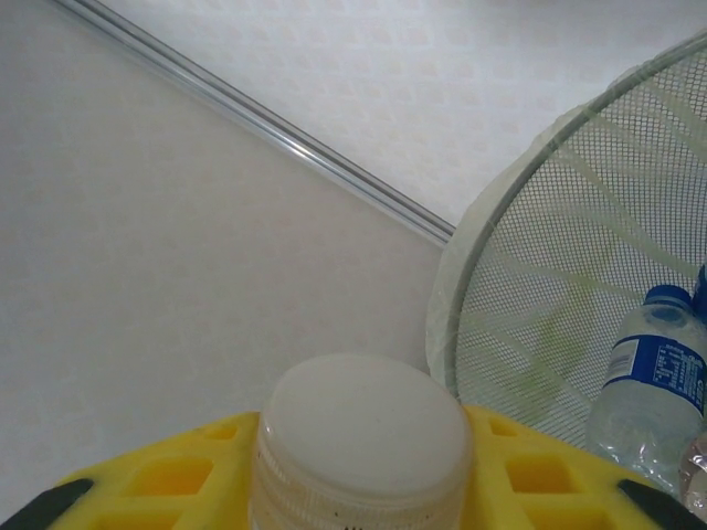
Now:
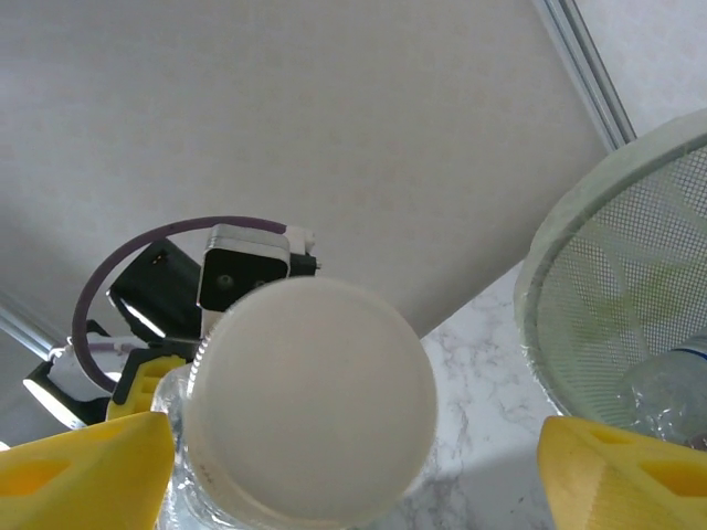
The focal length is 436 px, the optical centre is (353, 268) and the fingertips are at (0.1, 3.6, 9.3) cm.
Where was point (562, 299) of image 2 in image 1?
[485, 397]
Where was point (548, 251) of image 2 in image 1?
[445, 359]
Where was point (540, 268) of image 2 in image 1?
[448, 379]
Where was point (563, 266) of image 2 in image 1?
[467, 366]
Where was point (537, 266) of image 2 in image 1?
[444, 377]
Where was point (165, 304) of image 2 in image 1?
out of view
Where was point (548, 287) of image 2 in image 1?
[465, 393]
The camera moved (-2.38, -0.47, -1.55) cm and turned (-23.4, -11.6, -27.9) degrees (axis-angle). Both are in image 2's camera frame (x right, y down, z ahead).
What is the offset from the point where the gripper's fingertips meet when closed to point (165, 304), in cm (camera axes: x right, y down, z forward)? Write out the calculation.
Same point in image 1: out of view, so can't triangulate
Depth ≈ 28.8 cm
Right of the camera = (x - centre x) · depth / focal length = (165 - 353) · 28.8 / 436 = -12.4 cm
Down from the camera = (y - centre y) · depth / focal length = (304 - 268) · 28.8 / 436 = 2.4 cm
From the fingertips = (right, down, depth) - fingertips = (-12.4, 2.4, 28.8) - (0.1, 3.6, 9.3) = (-12.5, -1.2, 19.5) cm
If I closed now, would that point be between the fingertips? no
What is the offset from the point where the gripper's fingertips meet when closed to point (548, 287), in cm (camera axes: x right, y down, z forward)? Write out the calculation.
Same point in image 1: (465, 393)
Lens distortion: small
Without the rotation = (465, 393) rotated by (23.4, 11.6, 27.9) degrees = (522, 279)
Shift in x = 522 - 548 = -26 px
Pixels from centre = 522 - 353 = 169 px
Depth = (focal length · move right - pixels from centre · move ahead) / shift = (436 · (-2.38) - 169 · (-1.55)) / (-26) = (-1037.68 - (-261.95)) / (-26) = -775.73 / (-26) = 29.8 cm
Right of the camera = (x - centre x) · depth / focal length = (548 - 353) · 29.8 / 436 = 13.3 cm
Down from the camera = (y - centre y) · depth / focal length = (287 - 268) · 29.8 / 436 = 1.3 cm
From the fingertips = (right, down, depth) - fingertips = (13.3, 1.3, 29.8) - (0.1, 3.6, 9.3) = (13.2, -2.3, 20.5) cm
If I closed now, would that point be between the fingertips? no
